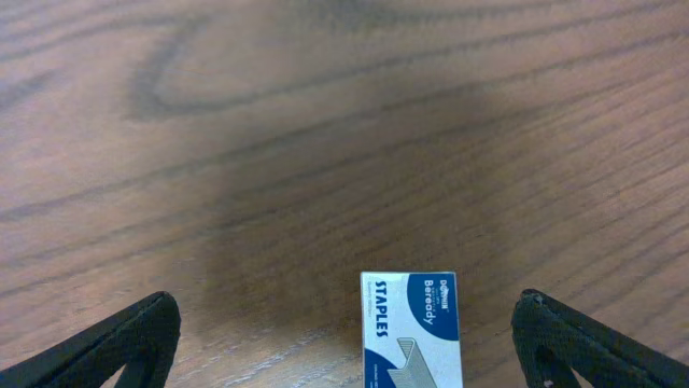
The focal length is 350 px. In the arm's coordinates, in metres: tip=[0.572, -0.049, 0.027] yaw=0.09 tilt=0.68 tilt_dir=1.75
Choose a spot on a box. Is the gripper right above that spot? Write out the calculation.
Box: at (410, 316)
Where the gripper would land: (347, 311)
Gap right in the picture ≈ 0.020 m
Gap up in the picture ≈ -0.001 m
Picture right, in the arm's axes = (cos(yaw), sin(yaw)) = (cos(0.09), sin(0.09)) = (0.996, 0.090)
Picture up, in the arm's axes = (-sin(yaw), cos(yaw)) = (-0.090, 0.996)
Move = gap right × picture right + gap up × picture up = 0.020 × (0.996, 0.090) + (-0.001) × (-0.090, 0.996) = (0.020, 0.001) m
New position = tip + move = (0.572, -0.049) + (0.020, 0.001) = (0.592, -0.048) m
Distance to move = √(0.020² + 0.001²) = 0.02002 m
Lined up (within 0.02 m)? 0.02002 ≥ 0.02, so no
